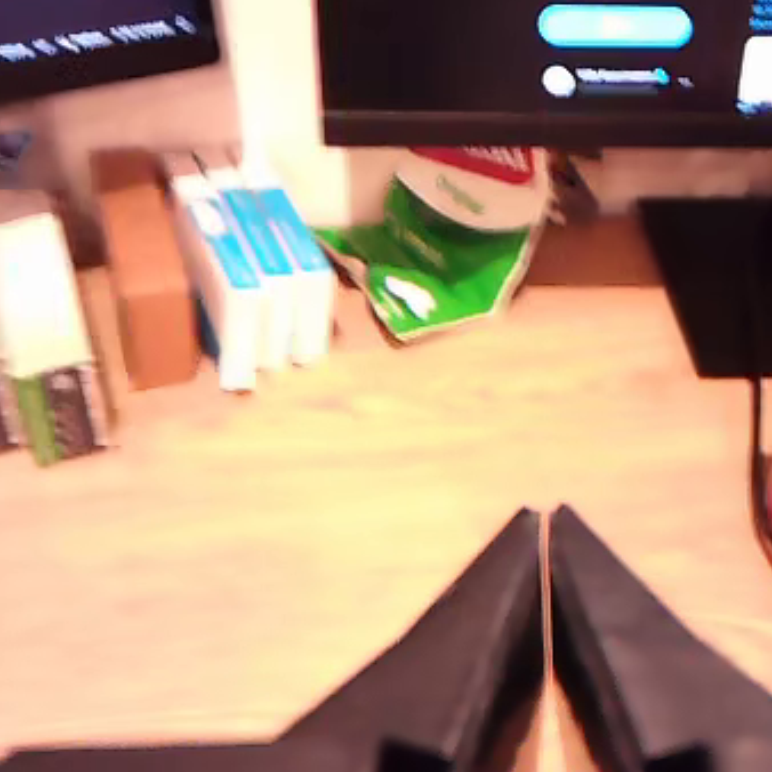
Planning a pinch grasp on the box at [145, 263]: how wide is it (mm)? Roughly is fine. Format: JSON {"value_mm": 32}
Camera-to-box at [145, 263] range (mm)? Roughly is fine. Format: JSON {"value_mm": 496}
